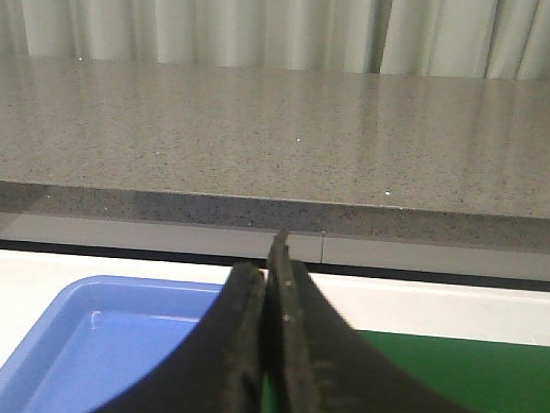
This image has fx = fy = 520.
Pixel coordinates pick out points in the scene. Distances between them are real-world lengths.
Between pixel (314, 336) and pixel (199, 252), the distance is 56.8 cm.
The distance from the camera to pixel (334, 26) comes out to 109.8 cm.
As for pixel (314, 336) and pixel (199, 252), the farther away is pixel (199, 252).
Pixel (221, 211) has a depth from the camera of 60.4 cm.
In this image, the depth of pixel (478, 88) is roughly 103.5 cm.
